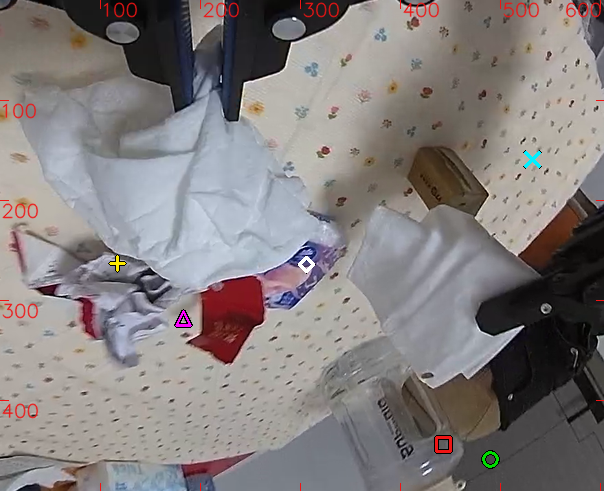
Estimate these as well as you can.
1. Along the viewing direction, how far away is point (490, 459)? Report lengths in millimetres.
1514
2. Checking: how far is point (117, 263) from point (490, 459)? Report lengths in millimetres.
1849
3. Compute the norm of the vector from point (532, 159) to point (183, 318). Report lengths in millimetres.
332
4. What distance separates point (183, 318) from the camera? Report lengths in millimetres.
295
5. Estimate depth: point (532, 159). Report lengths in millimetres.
345
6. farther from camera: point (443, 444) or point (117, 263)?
point (443, 444)
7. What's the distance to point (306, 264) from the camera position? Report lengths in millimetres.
272
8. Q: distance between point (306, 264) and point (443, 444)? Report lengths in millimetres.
287
